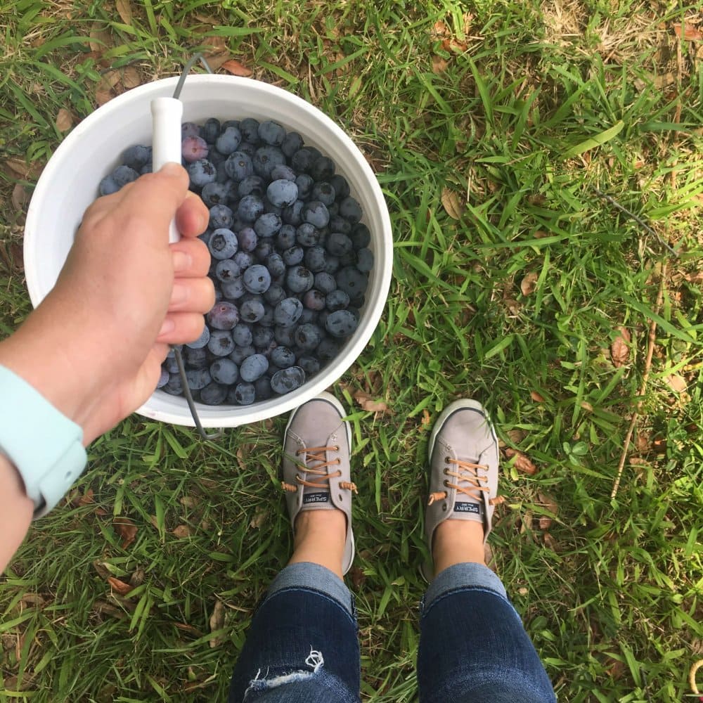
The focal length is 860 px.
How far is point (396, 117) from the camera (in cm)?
118.4
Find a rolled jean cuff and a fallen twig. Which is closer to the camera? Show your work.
Rolled jean cuff: at (313, 583), depth ≈ 106.6 cm
Fallen twig: at (644, 382), depth ≈ 122.5 cm
Comparison: 106.6 < 122.5
Closer to the camera: rolled jean cuff
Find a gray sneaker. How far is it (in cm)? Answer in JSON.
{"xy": [320, 463], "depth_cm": 118.4}
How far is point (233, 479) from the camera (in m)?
1.188
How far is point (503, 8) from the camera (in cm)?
119.2
